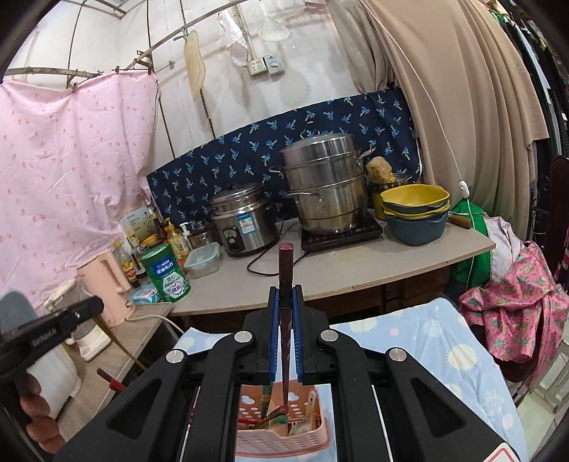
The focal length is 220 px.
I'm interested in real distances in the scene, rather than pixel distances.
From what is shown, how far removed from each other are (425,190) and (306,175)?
42.2cm

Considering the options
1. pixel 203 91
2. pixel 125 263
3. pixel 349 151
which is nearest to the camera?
pixel 349 151

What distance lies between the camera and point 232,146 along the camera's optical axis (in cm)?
97.0

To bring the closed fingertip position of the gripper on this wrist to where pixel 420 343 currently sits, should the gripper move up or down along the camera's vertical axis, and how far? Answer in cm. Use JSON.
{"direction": "down", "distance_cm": 16.2}

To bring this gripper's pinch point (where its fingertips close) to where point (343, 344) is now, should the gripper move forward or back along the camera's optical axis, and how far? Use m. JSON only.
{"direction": "back", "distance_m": 0.058}

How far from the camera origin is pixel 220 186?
3.492 ft

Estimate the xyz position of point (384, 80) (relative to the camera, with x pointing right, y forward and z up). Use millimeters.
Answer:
(474, 772, 760)

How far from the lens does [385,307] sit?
713mm

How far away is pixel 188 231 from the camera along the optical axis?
3.621 feet

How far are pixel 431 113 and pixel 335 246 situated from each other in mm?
732

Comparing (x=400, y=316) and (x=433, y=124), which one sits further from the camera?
(x=433, y=124)

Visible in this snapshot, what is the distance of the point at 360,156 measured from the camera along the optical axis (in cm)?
63.5

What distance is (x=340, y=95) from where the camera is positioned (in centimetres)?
93.5

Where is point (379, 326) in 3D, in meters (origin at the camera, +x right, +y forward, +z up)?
(0.195, 0.405, -0.183)

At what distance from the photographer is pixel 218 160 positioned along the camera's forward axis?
39.49 inches

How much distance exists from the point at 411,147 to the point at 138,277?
132.3cm

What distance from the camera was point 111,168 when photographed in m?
0.79

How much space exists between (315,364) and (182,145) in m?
1.32

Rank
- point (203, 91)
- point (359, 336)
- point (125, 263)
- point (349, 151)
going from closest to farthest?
1. point (359, 336)
2. point (349, 151)
3. point (125, 263)
4. point (203, 91)

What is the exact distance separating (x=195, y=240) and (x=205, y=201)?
234 millimetres

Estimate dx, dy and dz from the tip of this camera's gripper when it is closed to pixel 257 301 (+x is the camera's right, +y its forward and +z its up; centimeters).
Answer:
(-7.9, 45.0, -13.2)

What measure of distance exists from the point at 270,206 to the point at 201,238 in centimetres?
38.8

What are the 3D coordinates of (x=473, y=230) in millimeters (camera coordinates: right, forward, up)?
(638, 546, 30)

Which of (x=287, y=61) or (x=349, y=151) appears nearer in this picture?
(x=349, y=151)

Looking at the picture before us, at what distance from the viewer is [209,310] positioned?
597 mm

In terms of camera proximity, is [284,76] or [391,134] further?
[284,76]

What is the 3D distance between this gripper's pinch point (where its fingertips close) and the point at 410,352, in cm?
34.5
